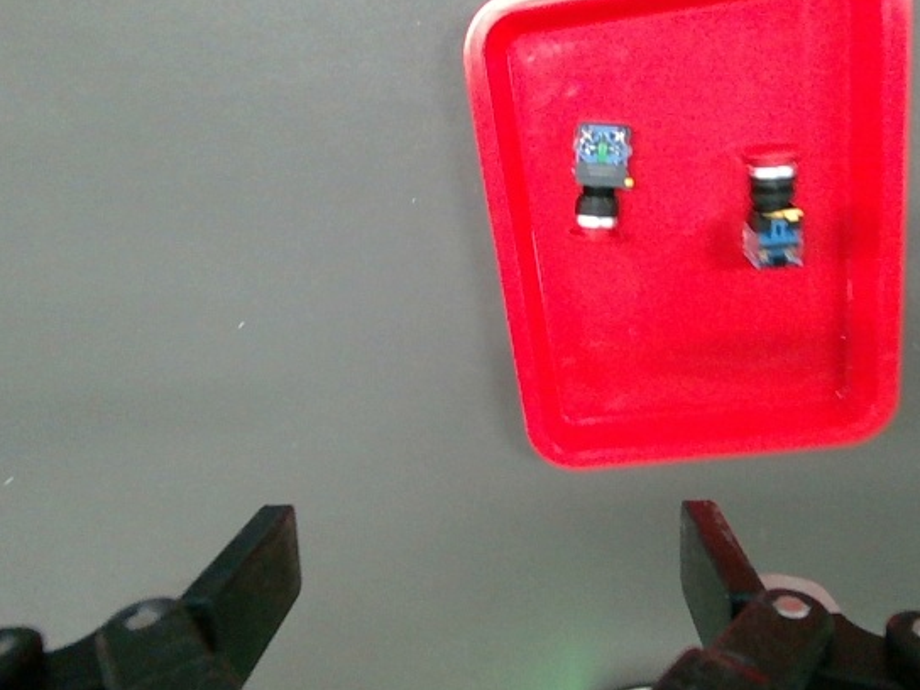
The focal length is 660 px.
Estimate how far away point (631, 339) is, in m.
0.48
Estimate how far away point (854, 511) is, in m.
0.52
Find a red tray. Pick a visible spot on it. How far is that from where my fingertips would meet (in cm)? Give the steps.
Where the fingertips would meet: at (491, 546), depth ≈ 16.4 cm
Red tray: at (660, 349), depth ≈ 48.1 cm
Ahead = object depth - fingertip depth = 48.1 - 16.4 = 31.7 cm
Right of the fingertips ≈ 10.4 cm
Down from the fingertips ≈ -2.5 cm
Total distance = sqrt(ahead^2 + right^2 + down^2) = sqrt(31.7^2 + 10.4^2 + (-2.5)^2) = 33.5 cm
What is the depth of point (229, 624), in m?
0.12
